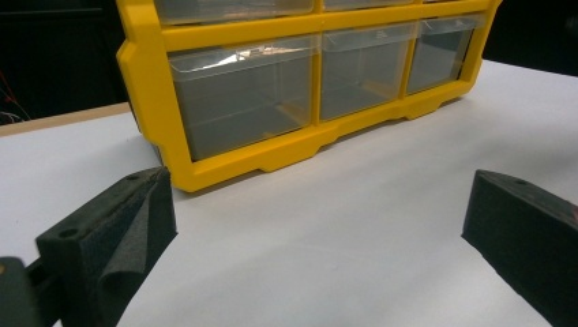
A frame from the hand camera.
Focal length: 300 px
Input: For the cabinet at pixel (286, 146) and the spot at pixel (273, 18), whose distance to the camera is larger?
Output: The cabinet at pixel (286, 146).
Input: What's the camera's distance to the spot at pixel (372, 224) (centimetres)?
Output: 20.7 centimetres.
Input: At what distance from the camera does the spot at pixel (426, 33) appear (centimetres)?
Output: 29.7 centimetres.
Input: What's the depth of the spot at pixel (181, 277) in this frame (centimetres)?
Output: 17.3 centimetres.
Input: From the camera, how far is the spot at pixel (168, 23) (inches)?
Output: 6.9 inches.
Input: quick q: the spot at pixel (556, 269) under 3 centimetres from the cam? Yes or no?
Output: No.
